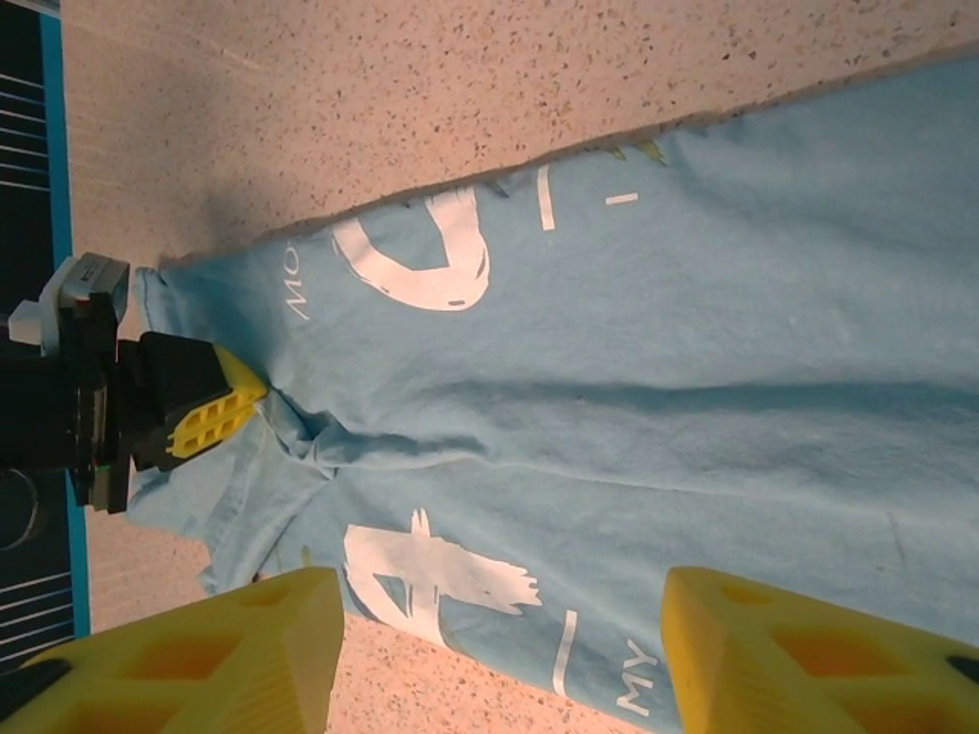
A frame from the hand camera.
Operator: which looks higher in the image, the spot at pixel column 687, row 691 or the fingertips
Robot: The fingertips are higher in the image.
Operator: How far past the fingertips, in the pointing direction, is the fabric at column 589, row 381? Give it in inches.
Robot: Approx. 5.5 in.
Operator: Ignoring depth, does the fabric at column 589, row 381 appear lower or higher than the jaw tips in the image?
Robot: The fabric at column 589, row 381 is higher in the image.
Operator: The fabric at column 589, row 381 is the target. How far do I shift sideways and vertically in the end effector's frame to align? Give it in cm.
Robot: You'd move 3.6 cm right and 3.3 cm down.
